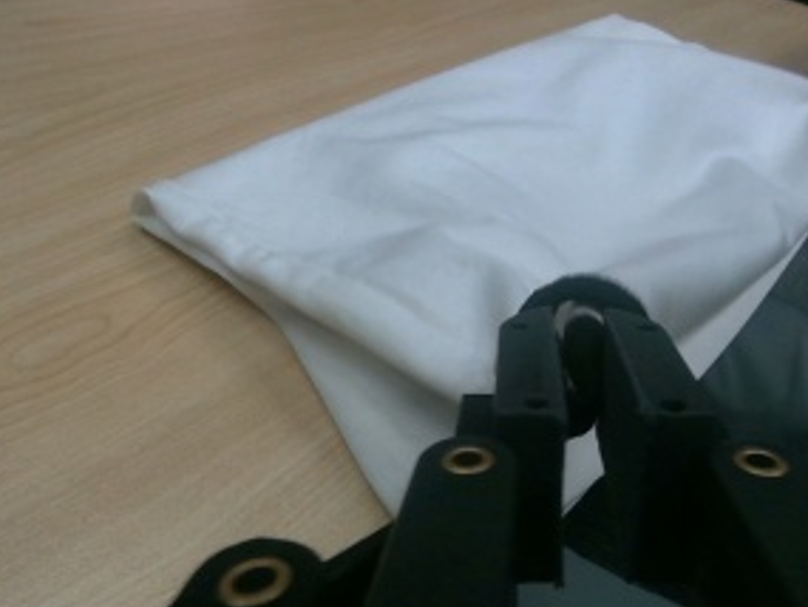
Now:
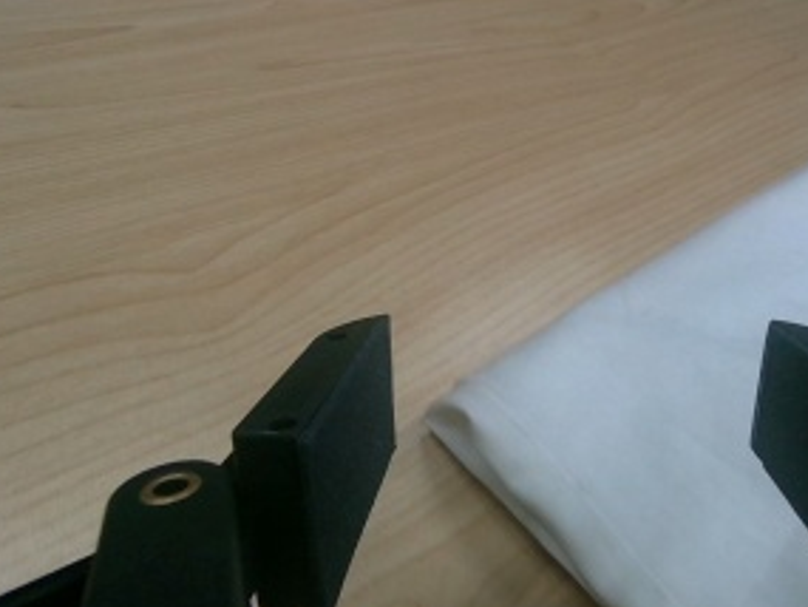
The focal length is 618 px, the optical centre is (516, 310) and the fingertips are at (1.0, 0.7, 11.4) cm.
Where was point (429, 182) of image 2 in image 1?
[172, 90]
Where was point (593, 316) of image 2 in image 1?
[275, 142]
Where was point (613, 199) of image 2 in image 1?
[337, 91]
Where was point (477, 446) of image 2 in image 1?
[158, 215]
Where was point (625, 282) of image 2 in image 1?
[309, 124]
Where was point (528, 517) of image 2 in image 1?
[192, 248]
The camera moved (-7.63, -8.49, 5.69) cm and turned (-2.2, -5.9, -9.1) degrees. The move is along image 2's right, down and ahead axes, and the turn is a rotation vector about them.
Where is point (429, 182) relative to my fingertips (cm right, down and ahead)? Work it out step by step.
Match in image 1: (172, 90)
Lens distortion: small
Corrected for the turn = (172, 90) rotated by (2.2, 5.9, 9.1) degrees = (285, 29)
Disparity in y = 29 - 182 = -153 px
Pixels from centre = 29 - 310 = -281 px
Depth = (focal length * move down - pixels from centre * move ahead) / disparity = (618 * (-8.49) - (-281) * 5.69) / (-153) = (-5246.82 - (-1598.89)) / (-153) = -3647.93 / (-153) = 23.8 cm
Right of the camera = (x - centre x) * depth / focal length = (429 - 516) * 23.8 / 618 = -3.4 cm
Down from the camera = (y - centre y) * depth / focal length = (182 - 310) * 23.8 / 618 = -4.9 cm
From the fingertips = (right, down, depth) - fingertips = (-3.4, -4.9, 23.8) - (1.0, 0.7, 11.4) = (-4.4, -5.6, 12.4) cm
Would the fingertips close on that exact spot? no
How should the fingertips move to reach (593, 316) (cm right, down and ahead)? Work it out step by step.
Match in image 1: (275, 142)
Lens distortion: small
Corrected for the turn = (275, 142) rotated by (2.2, 5.9, 9.1) degrees = (373, 92)
Disparity in y = 92 - 316 = -224 px
Pixels from centre = 92 - 310 = -218 px
Depth = (focal length * move down - pixels from centre * move ahead) / disparity = (618 * (-8.49) - (-218) * 5.69) / (-224) = (-5246.82 - (-1240.42)) / (-224) = -4006.4 / (-224) = 17.9 cm
Right of the camera = (x - centre x) * depth / focal length = (593 - 516) * 17.9 / 618 = 2.2 cm
Down from the camera = (y - centre y) * depth / focal length = (316 - 310) * 17.9 / 618 = 0.2 cm
From the fingertips = (right, down, depth) - fingertips = (2.2, 0.2, 17.9) - (1.0, 0.7, 11.4) = (1.2, -0.5, 6.5) cm
Would the fingertips close on that exact spot? no
